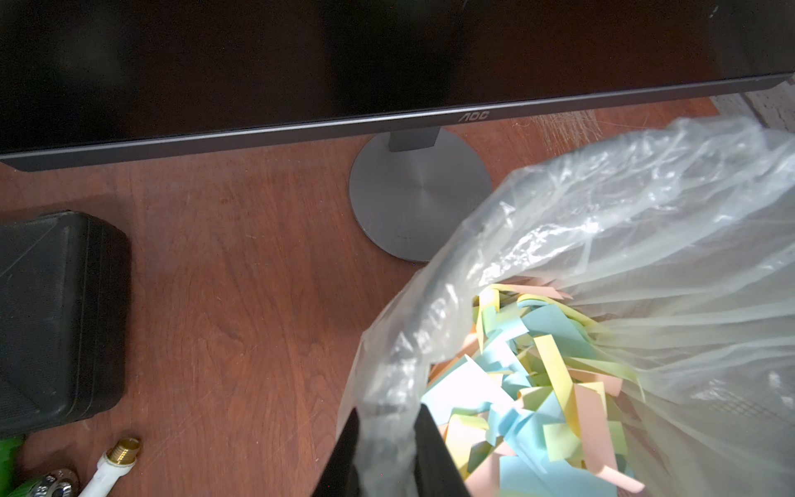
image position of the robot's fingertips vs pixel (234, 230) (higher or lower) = lower
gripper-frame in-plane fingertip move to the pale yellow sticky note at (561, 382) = right 10.3 cm, then down 5.4 cm
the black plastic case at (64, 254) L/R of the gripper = left
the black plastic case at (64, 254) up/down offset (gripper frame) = down 2.9 cm
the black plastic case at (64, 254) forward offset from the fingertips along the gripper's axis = 16.6 cm
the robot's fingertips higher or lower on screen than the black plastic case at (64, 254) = lower
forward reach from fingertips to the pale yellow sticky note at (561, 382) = 5.5 cm
